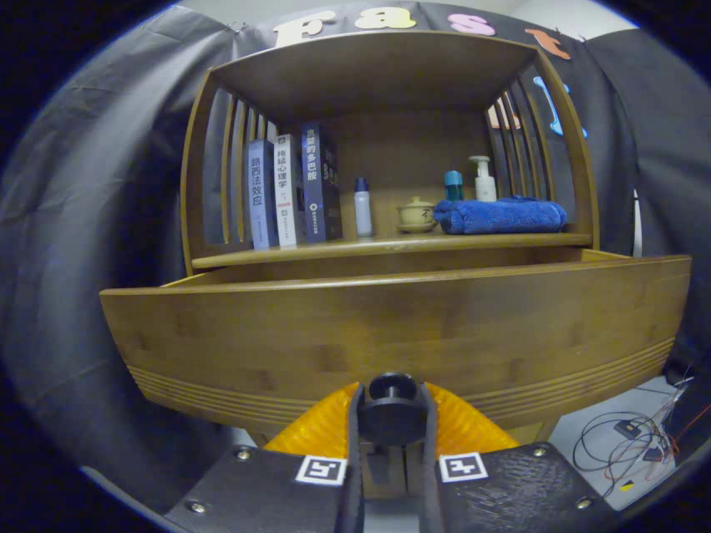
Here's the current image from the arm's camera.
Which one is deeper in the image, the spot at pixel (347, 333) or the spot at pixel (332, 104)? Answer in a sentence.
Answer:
The spot at pixel (332, 104) is further.
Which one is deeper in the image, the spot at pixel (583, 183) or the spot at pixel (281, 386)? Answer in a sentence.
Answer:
The spot at pixel (583, 183) is further.
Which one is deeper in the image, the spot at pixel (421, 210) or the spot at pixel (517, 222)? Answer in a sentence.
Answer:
The spot at pixel (421, 210) is further.
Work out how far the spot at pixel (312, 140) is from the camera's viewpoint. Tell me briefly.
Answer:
Depth: 47.2 cm.
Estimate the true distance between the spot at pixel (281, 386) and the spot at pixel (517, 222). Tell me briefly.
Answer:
Somewhere around 34.1 cm.
